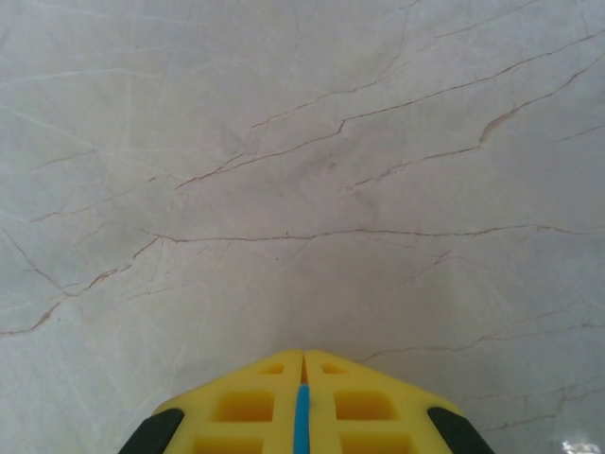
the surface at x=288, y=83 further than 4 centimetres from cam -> Yes
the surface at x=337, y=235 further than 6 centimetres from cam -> Yes
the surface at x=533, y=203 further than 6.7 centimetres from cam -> Yes
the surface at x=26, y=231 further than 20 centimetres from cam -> No
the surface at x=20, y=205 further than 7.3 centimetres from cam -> Yes
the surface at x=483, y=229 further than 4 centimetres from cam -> Yes
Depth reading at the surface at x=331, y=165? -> Looks like 9.8 centimetres.
